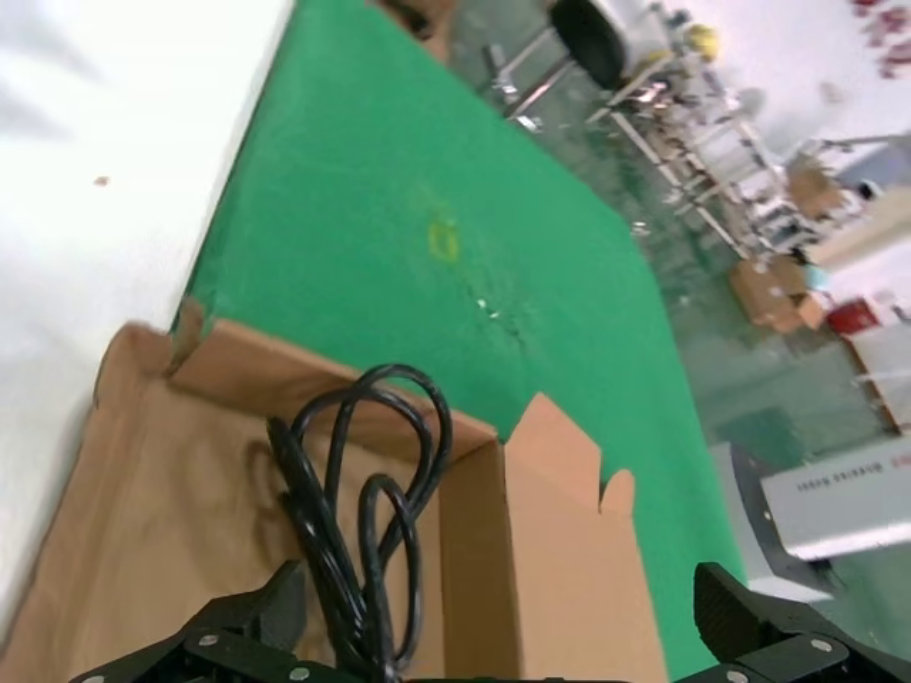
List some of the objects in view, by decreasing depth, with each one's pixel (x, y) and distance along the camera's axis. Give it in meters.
brown cardboard box: [775, 295], 4.552 m
brown cardboard box: [814, 194], 4.522 m
black stool: [591, 41], 1.921 m
open cardboard box: [170, 507], 0.236 m
black coiled cable: [357, 619], 0.232 m

